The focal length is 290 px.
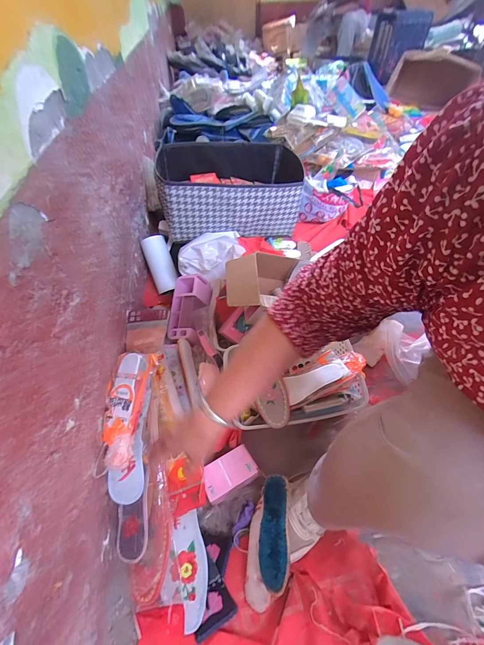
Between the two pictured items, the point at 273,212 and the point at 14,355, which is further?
the point at 273,212

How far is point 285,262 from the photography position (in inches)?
29.01

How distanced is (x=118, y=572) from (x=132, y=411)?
0.276 meters

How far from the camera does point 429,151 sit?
0.185m

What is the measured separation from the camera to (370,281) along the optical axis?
10.52 inches

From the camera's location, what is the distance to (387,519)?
235 millimetres

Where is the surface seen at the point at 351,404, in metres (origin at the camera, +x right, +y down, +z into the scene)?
(0.233, 0.174, 0.609)

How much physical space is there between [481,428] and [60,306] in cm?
53.3

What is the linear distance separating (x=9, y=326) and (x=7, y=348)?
0.027m

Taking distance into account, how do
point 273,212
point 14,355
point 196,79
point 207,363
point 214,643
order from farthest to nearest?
point 196,79 > point 273,212 > point 207,363 > point 214,643 > point 14,355

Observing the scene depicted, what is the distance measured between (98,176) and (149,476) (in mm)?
672

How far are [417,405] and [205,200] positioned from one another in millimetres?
755

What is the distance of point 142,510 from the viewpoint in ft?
1.689

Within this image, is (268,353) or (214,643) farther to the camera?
(214,643)

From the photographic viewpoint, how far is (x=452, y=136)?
17.4 cm

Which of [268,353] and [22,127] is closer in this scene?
[268,353]

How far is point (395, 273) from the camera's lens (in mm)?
232

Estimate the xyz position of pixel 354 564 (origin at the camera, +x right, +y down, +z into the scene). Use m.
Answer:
(0.202, 0.436, 0.514)

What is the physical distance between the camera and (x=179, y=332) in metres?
0.724

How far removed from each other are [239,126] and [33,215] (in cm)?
138.8

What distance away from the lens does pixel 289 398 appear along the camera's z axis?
0.600m

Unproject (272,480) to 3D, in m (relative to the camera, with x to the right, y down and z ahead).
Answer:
(0.058, 0.302, 0.546)

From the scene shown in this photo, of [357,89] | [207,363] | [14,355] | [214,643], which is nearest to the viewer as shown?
[14,355]
